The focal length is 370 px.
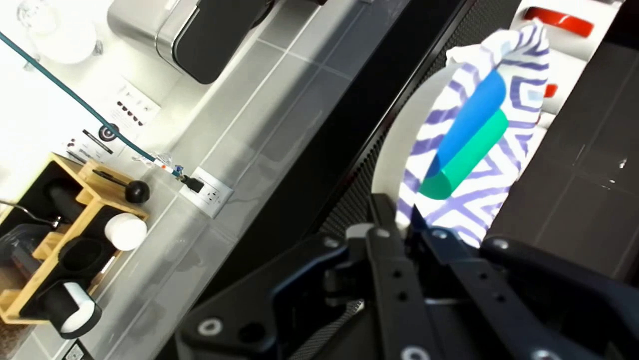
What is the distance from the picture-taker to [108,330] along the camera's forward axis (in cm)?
72.1

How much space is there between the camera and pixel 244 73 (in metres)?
0.854

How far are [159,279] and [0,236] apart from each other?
31.8 centimetres

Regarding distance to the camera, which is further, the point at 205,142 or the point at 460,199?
the point at 205,142

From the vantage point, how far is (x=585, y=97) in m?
0.599

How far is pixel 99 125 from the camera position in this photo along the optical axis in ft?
2.577

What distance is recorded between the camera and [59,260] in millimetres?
642

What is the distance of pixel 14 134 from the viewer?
678mm

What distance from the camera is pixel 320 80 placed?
790mm

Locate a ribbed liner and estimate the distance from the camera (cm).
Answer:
(357, 200), 34.6 cm

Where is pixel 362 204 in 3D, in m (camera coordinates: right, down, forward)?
(0.040, 0.022, 0.359)

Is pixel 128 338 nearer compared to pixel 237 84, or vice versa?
pixel 128 338

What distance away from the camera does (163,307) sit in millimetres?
707

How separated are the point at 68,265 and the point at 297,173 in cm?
57.0

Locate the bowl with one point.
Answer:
(414, 117)

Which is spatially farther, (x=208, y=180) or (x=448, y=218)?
(x=208, y=180)

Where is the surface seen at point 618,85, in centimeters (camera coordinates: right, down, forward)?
(48.0, -15.5, 59.3)

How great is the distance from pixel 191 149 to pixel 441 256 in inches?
30.67

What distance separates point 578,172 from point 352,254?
1.915ft
